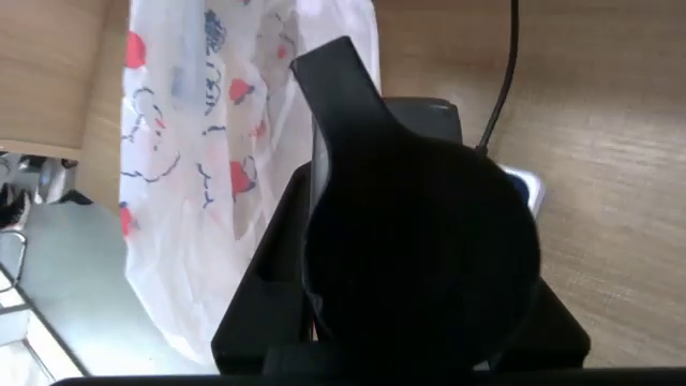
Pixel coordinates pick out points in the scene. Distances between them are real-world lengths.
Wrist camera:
dist point <153, 260> to point <645, 220>? Roughly is fine.
Answer:
34 cm
Range to point <53, 117>? Roughly is fine.
Answer:
56 cm
Less than 10 cm between the lens and point <314, 19>?
Answer:
No
Check whether the distance from the camera to point <73, 346> exceeds 90 cm.
Answer:
Yes
If I'm looking through this camera, how far away is point <40, 323>? Roughly is fine.
Answer:
212 cm
